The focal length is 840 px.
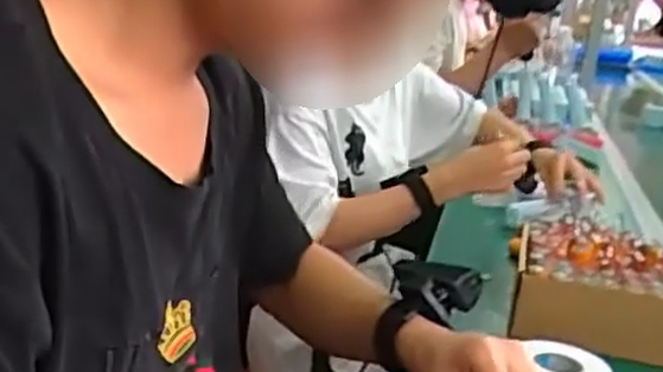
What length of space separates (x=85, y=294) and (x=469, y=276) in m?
0.312

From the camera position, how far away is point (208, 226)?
1.856ft

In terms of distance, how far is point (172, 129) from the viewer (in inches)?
20.81

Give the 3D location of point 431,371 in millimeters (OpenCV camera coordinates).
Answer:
(69, 129, 583)

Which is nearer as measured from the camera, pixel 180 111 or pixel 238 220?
pixel 180 111

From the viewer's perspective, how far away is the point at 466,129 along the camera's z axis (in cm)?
153.9

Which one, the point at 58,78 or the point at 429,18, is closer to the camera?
the point at 58,78

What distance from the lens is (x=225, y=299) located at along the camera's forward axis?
0.680m

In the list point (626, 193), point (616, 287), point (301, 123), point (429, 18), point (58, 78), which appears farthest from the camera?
point (626, 193)

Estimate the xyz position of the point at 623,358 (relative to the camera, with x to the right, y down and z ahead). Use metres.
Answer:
(0.288, 0.171, 0.840)

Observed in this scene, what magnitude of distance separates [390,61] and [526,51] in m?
1.396

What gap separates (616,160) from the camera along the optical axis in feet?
6.224

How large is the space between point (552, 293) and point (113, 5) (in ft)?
1.781

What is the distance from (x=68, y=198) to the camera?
1.418 feet

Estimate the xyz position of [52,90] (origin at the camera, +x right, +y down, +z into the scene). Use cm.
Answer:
(-14.3, -4.9, 42.3)

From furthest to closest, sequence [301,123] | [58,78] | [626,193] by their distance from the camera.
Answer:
[626,193] → [301,123] → [58,78]

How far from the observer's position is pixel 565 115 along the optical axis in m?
2.342

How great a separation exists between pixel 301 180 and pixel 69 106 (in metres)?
0.702

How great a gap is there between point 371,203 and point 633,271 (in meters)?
0.372

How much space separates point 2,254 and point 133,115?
0.155 m

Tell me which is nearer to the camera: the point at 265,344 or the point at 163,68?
the point at 163,68

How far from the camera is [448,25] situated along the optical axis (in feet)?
6.013

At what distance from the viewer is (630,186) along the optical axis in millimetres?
1884
